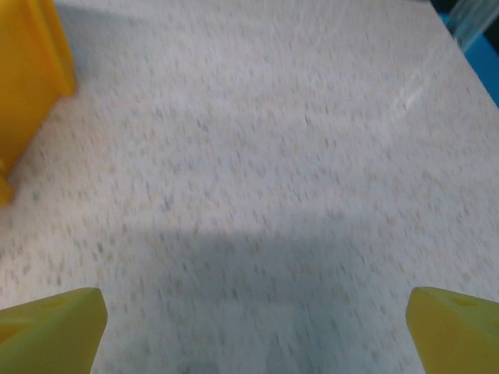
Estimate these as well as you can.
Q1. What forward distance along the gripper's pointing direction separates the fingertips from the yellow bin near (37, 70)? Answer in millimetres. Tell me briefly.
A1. Approximately 126 mm.

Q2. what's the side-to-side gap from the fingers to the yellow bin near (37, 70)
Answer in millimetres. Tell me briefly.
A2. Just about 131 mm to the left.

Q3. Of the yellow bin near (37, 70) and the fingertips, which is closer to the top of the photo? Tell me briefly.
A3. The yellow bin near (37, 70) is closer to the top edge than the fingertips.

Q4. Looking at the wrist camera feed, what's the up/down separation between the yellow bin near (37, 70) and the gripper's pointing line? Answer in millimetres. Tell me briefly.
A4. 56 mm up.

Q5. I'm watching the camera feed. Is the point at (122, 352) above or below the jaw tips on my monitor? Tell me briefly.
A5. The point at (122, 352) appears below the jaw tips in the image.

